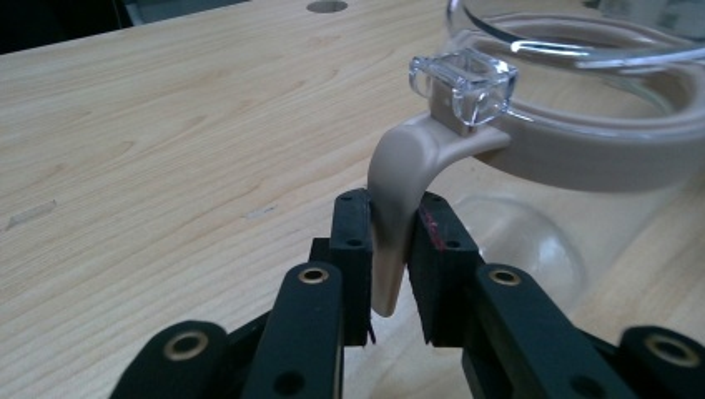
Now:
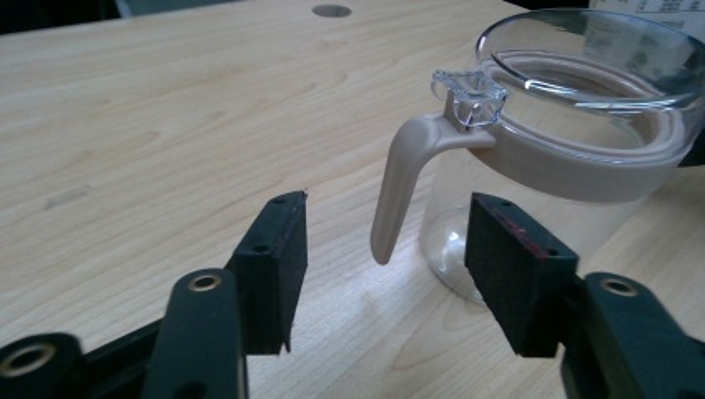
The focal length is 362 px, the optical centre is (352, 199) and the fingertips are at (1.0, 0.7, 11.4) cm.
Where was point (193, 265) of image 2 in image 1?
[153, 284]
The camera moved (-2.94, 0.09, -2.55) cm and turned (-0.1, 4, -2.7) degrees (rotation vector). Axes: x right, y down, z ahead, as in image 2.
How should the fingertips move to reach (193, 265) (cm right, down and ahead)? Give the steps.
Same point in image 1: (153, 284)
Lens distortion: small
Without the rotation = (153, 284) rotated by (0.1, -4, 2.7) degrees = (115, 276)
Disparity in x = 115 - 193 = -78 px
Pixels from centre = 115 - 352 = -237 px
Depth = (focal length * move right - pixels from centre * move ahead) / disparity = (362 * (-2.94) - (-237) * (-2.55)) / (-78) = (-1064.28 - 604.35) / (-78) = -1668.63 / (-78) = 21.4 cm
Right of the camera = (x - centre x) * depth / focal length = (193 - 352) * 21.4 / 362 = -9.4 cm
Down from the camera = (y - centre y) * depth / focal length = (265 - 199) * 21.4 / 362 = 3.9 cm
From the fingertips = (right, down, depth) - fingertips = (-9.4, 3.9, 21.4) - (1.0, 0.7, 11.4) = (-10.4, 3.2, 10.0) cm
Between the fingers? no
